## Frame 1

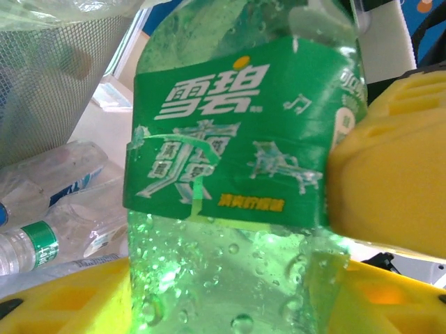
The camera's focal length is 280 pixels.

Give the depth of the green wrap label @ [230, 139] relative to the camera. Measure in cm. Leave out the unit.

5.9

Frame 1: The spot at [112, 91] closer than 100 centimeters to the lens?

Yes.

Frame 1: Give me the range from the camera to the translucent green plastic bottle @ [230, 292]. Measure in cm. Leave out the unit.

6.5

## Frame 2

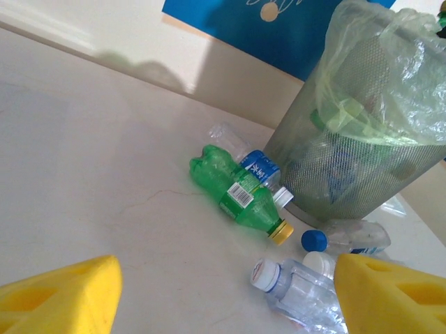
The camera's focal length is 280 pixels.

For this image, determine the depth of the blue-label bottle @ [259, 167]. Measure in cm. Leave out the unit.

39.3

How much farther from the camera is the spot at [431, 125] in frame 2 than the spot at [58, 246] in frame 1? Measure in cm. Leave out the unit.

7.0

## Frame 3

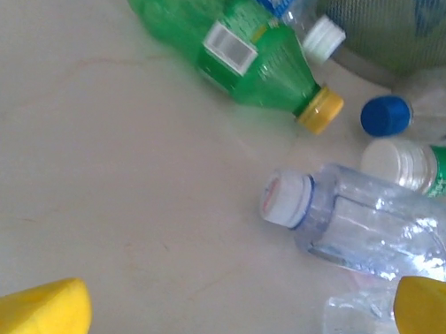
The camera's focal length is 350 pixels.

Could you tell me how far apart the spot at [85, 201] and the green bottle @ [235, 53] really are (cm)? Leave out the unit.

12.3

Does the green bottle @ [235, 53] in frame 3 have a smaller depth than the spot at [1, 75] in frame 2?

Yes.

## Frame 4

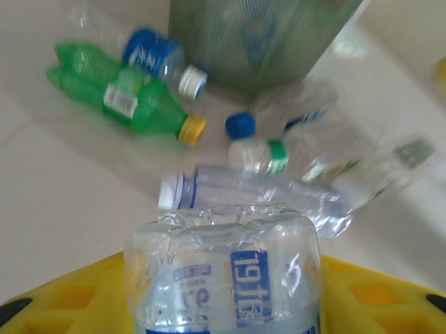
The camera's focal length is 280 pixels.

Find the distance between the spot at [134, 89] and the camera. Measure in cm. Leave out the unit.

25.2

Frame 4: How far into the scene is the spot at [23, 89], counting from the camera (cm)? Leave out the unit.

28.5

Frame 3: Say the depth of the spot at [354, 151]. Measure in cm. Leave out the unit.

26.7

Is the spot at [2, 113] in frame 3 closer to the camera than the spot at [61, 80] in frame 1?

Yes.

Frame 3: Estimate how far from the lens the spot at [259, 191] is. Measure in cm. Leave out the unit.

22.7

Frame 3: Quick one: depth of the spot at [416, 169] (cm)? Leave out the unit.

21.4

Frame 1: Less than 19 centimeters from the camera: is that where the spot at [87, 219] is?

No.

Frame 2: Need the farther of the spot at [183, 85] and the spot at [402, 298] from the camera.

spot at [183, 85]

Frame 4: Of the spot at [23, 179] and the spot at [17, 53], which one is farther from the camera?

spot at [17, 53]

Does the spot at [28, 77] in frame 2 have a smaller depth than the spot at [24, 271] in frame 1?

No.

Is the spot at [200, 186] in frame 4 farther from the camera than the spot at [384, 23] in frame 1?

Yes.

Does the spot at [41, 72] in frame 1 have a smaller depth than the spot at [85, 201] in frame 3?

No.

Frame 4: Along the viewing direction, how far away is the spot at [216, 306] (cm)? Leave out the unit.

6.5

